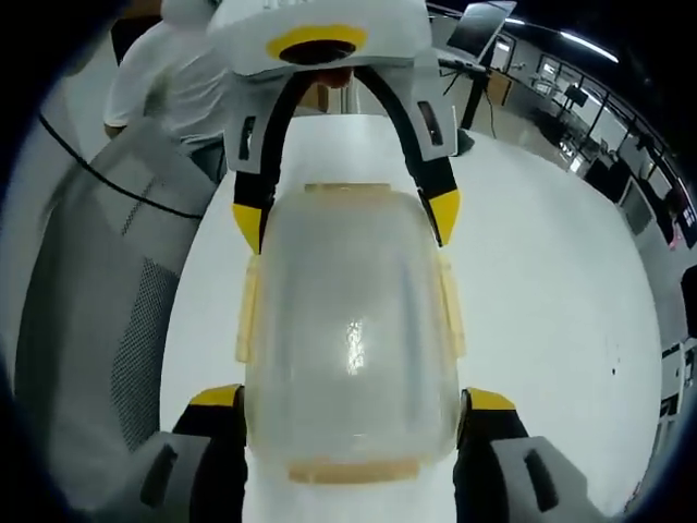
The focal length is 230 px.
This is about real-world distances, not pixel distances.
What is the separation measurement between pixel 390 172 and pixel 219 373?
298 millimetres

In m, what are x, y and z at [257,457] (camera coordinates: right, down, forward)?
(-0.058, 0.114, 0.103)

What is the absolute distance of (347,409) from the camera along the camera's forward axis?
125mm

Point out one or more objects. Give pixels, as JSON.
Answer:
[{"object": "grey mesh chair", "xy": [97, 327]}, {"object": "white shirt", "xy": [163, 76]}]

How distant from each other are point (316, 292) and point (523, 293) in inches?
8.71

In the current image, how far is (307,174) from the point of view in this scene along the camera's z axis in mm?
271

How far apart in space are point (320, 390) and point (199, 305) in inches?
5.80

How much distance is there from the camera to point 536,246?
233mm

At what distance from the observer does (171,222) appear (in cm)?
21.6

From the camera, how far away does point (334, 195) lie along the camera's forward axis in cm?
18.0

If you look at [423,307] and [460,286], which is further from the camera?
[460,286]

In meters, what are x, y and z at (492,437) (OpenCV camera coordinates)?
(0.056, 0.063, 0.060)

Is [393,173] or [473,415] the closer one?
[473,415]

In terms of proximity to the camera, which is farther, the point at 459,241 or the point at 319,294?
the point at 459,241

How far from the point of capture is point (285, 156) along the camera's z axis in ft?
0.960

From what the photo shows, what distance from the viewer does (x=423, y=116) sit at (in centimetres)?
9.6

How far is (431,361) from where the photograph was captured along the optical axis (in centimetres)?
13.9

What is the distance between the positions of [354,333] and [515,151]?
52.8 cm
